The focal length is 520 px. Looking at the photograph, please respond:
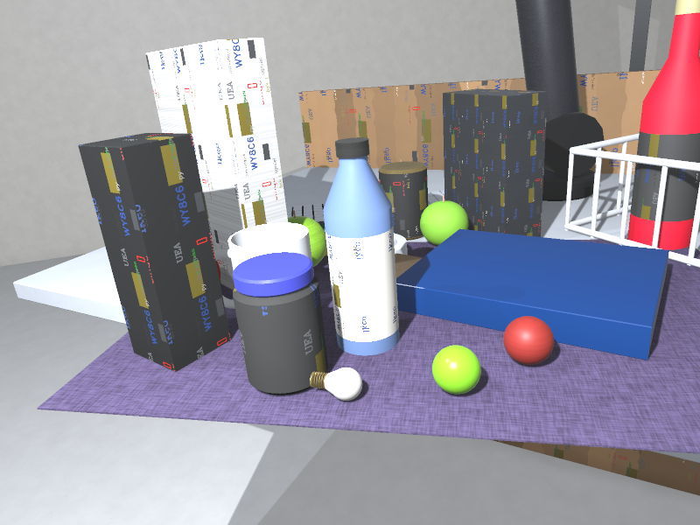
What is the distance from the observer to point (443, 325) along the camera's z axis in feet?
1.800

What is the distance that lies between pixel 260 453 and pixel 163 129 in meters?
1.096

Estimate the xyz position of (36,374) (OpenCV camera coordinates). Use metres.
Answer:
(-1.222, 0.438, 2.039)

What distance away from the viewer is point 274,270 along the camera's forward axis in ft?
1.423

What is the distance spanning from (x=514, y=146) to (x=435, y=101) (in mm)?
574

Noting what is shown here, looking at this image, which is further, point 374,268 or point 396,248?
point 396,248

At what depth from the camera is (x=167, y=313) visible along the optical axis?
48.8 cm

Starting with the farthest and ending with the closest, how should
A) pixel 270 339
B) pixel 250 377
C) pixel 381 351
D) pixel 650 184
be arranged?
pixel 650 184 > pixel 381 351 > pixel 250 377 > pixel 270 339

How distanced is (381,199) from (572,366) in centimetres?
22.3

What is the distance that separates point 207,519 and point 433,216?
102.4 cm

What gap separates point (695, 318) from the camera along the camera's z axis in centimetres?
51.8

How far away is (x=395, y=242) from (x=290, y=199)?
43.8 centimetres

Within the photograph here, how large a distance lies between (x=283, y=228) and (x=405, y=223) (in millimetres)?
264

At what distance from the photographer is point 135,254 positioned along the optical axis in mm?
475

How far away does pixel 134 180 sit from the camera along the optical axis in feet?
1.449

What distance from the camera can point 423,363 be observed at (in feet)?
1.588

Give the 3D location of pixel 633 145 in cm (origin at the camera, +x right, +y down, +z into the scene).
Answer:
(57.0, -23.5, 105.5)

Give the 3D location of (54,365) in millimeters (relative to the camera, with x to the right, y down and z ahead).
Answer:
(-1183, 412, 2097)

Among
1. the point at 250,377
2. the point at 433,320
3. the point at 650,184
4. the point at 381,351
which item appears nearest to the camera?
the point at 250,377

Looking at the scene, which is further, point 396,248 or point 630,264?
point 396,248

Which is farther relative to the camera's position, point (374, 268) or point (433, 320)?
point (433, 320)

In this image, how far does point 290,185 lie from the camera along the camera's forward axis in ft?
4.097

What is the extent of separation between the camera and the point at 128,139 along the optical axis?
0.476 metres
